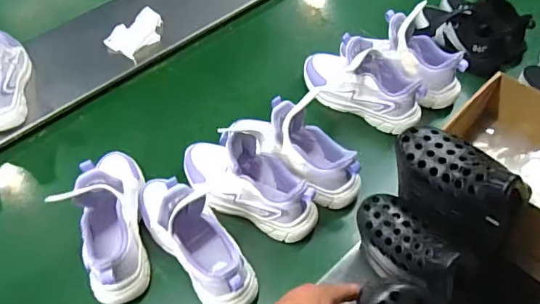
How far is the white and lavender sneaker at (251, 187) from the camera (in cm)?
71.4
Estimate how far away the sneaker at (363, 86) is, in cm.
85.7
